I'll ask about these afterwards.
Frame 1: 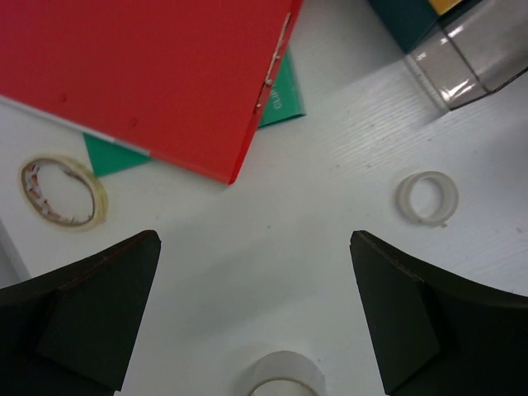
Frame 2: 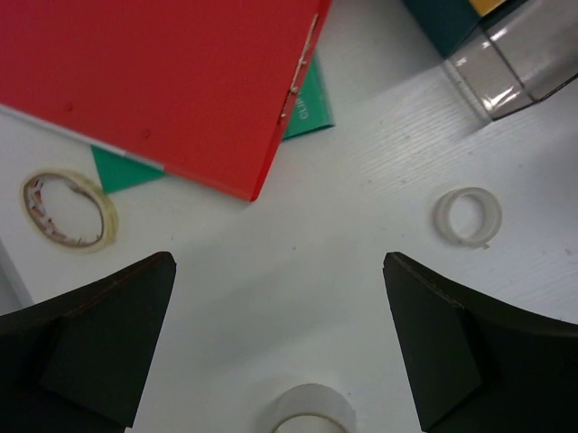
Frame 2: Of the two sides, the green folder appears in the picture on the left.
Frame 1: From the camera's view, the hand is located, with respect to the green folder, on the right.
